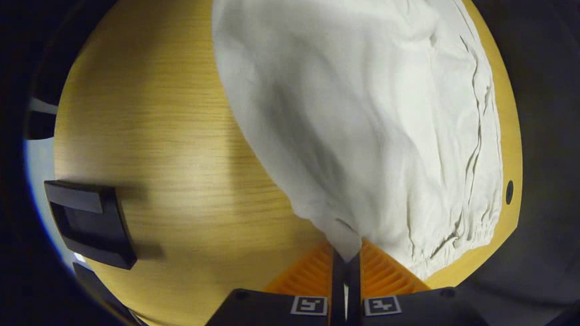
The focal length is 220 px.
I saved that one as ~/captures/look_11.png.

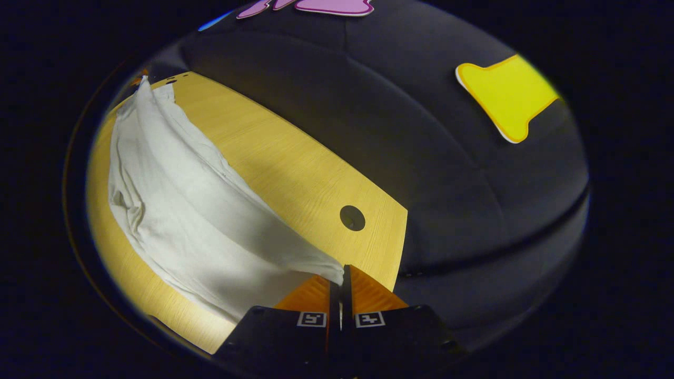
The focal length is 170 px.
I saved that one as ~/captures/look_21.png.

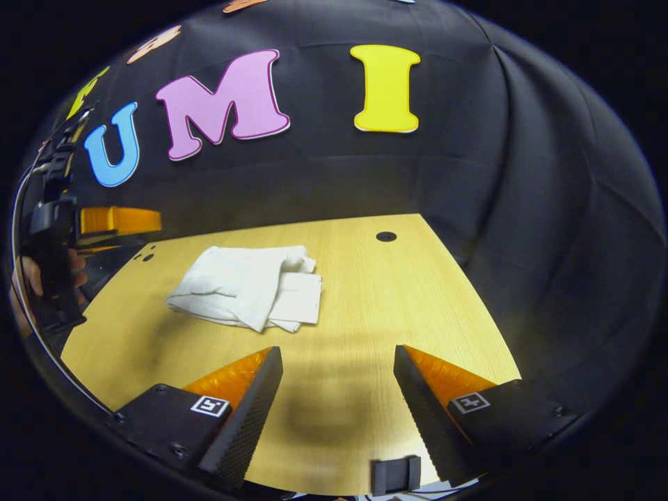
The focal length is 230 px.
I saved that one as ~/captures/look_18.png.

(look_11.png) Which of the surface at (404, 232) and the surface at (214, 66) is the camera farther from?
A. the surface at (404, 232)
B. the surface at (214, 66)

A.

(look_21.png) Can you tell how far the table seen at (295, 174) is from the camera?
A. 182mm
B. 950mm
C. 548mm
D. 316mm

D.

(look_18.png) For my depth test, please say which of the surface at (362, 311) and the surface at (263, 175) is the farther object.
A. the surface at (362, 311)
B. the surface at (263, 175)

B.

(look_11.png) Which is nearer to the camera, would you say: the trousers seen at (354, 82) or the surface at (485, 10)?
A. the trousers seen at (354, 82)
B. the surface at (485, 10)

A.

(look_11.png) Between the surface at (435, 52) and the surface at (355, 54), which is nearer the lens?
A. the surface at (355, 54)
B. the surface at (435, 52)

A.

